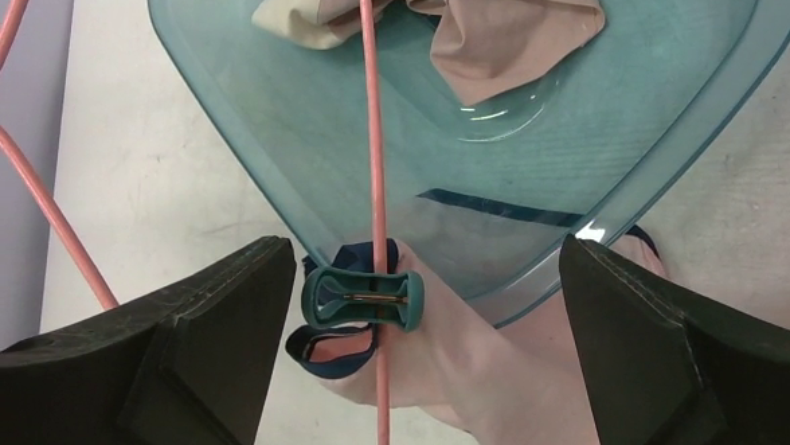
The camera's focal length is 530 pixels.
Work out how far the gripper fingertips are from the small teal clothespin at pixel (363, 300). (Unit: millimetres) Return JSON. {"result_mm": 34}
